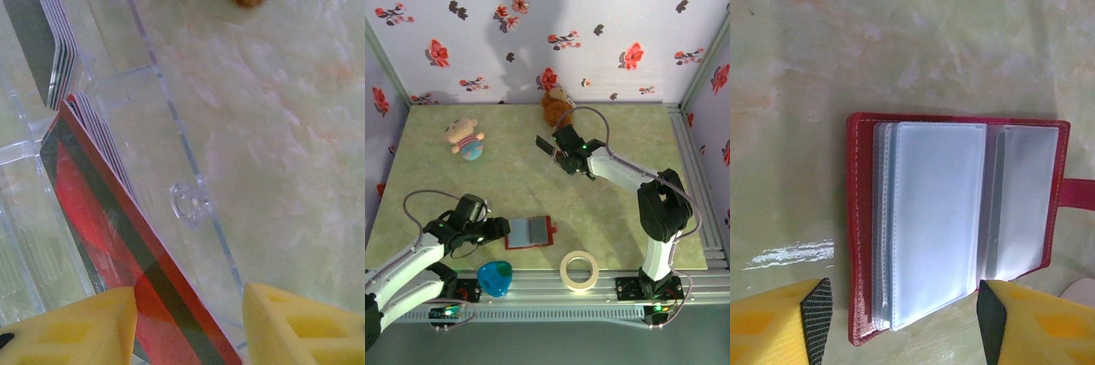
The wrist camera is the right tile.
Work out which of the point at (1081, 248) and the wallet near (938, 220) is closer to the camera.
the wallet near (938, 220)
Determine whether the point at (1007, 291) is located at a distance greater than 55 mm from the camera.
yep
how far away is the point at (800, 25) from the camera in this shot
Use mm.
104 mm
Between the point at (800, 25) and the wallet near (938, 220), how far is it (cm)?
9.8 cm
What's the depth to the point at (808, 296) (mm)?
77 mm
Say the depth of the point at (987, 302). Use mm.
87 mm
